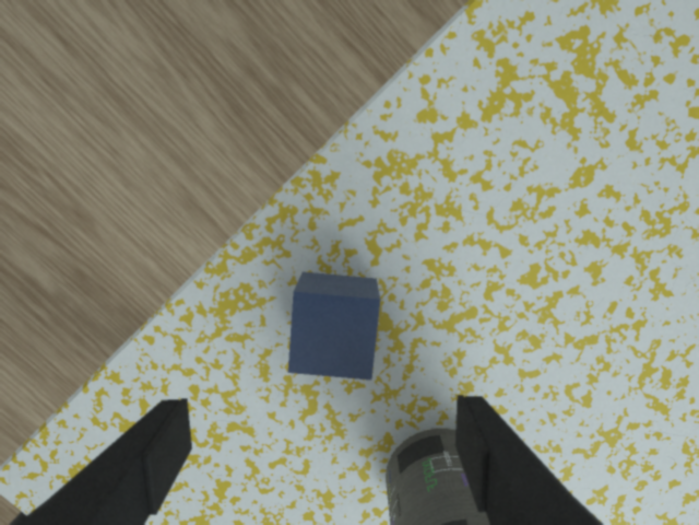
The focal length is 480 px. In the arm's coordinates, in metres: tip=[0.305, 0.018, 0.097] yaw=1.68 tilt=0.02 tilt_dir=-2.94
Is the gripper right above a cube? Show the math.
Cube: at (334, 326)
Going straight down, the gripper lands at: (330, 354)
Gap right in the image ~ 0.001 m
Gap up in the image ~ 0.012 m
Image right, in the arm's axes = (cos(yaw), sin(yaw)) = (cos(1.68), sin(1.68)) = (-0.109, 0.994)
Image up, in the arm's axes = (-sin(yaw), cos(yaw)) = (-0.994, -0.109)
Move = gap right * image right + gap up * image up = 0.001 * (-0.109, 0.994) + 0.012 * (-0.994, -0.109) = (-0.012, 0.000) m
Target = tip + move = (0.305, 0.018) + (-0.012, 0.000) = (0.293, 0.018) m
Length of the move = sqrt((-0.012)**2 + 0.000**2) = 0.012 m
Lined up (within 0.02 m)? 0.012 < 0.02, so yes
